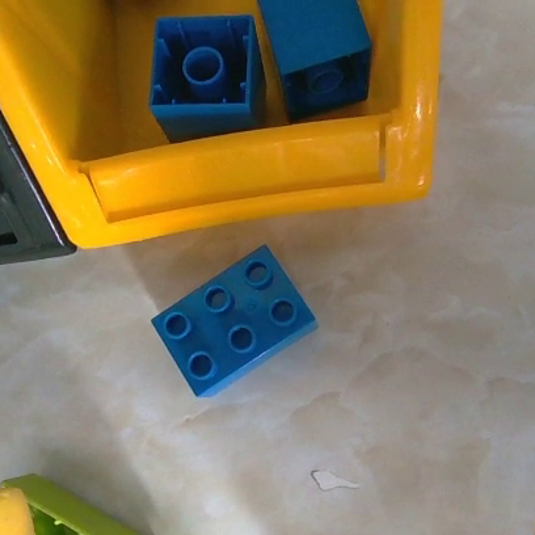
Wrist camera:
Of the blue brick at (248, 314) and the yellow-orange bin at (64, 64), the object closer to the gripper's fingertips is the blue brick.
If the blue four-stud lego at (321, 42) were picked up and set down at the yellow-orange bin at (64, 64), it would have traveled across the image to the left.
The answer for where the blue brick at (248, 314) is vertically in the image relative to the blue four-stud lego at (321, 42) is down.
